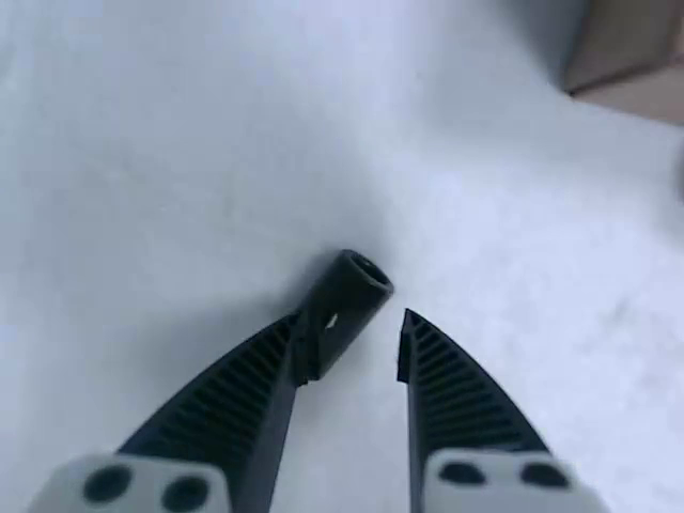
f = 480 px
How much extra depth does the black sleeve at pixel (345, 308) have over the box at pixel (631, 48)? (in millimetres)
32
Depth of the spot at (389, 20) from the viewer? (in millimetres)
124
What distance separates the spot at (203, 52) from the camera? (in millimetres)
134
What's the range from the camera to the spot at (180, 68)? (in millimetres)
137
distance camera the spot at (631, 67)
(in millimetres)
95
The spot at (181, 31) farther than the spot at (228, 446) by? (in millimetres)
47
